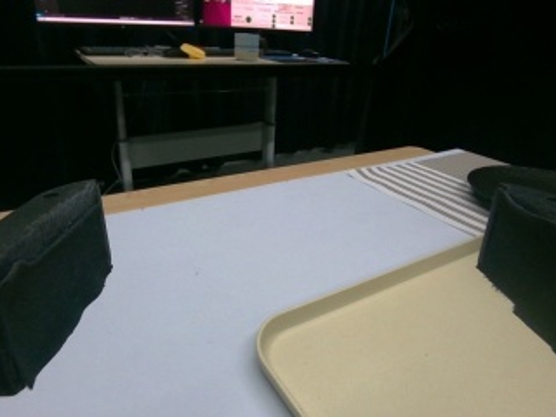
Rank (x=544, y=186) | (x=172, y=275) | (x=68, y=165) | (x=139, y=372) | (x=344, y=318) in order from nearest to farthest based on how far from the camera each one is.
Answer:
(x=139, y=372) → (x=344, y=318) → (x=172, y=275) → (x=544, y=186) → (x=68, y=165)

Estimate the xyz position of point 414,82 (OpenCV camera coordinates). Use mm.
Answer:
(454, -420, 1266)

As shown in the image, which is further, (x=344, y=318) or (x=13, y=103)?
(x=13, y=103)

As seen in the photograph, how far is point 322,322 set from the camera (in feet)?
0.919

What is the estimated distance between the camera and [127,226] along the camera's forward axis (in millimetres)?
395

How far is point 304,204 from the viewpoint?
47.4 centimetres

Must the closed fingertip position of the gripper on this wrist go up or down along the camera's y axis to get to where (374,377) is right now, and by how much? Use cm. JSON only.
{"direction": "down", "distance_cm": 10.4}

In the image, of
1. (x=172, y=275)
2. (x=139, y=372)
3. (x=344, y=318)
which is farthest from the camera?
(x=172, y=275)

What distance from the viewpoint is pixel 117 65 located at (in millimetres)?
1049

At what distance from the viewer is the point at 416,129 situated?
129.8cm

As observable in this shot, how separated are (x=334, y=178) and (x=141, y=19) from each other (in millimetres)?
1309

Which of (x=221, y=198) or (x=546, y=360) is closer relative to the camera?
(x=546, y=360)

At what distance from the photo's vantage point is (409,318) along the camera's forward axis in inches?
11.36

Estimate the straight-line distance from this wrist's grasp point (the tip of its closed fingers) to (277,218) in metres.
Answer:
0.325

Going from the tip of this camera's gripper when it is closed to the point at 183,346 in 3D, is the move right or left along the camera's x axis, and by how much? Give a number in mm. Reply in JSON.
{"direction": "left", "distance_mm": 71}

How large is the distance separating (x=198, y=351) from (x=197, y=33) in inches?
64.64

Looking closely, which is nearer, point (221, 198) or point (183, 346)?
point (183, 346)

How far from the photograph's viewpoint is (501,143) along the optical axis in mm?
1016

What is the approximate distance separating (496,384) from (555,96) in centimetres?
90.1

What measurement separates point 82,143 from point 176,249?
5.387 ft

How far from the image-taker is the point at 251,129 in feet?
6.221

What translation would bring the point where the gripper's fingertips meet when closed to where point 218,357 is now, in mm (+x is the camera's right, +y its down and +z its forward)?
(-46, 95, 134)

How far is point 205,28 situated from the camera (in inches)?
64.10

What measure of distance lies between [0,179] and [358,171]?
1697 mm

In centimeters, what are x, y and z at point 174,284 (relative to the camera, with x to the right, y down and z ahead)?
(-8.7, 6.3, 31.3)

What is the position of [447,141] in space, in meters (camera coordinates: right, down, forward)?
(0.523, -0.207, 1.177)

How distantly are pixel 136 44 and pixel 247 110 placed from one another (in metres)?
0.811
